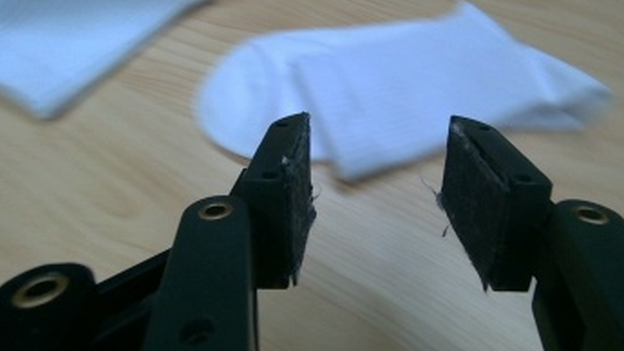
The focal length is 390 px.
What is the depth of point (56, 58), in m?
0.197
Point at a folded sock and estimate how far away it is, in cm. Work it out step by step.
Position in the image: (398, 98)
Edge pixels: (201, 124), (569, 65)
Apparent size = sqrt((569 - 201)**2 + (124 - 65)**2) = 373 px
Real size ~ 17.7 cm
Depth = focal length * real size / apparent size = 390 * 17.7 / 373 = 18.5 cm
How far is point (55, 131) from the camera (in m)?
0.174
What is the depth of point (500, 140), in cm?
8.8
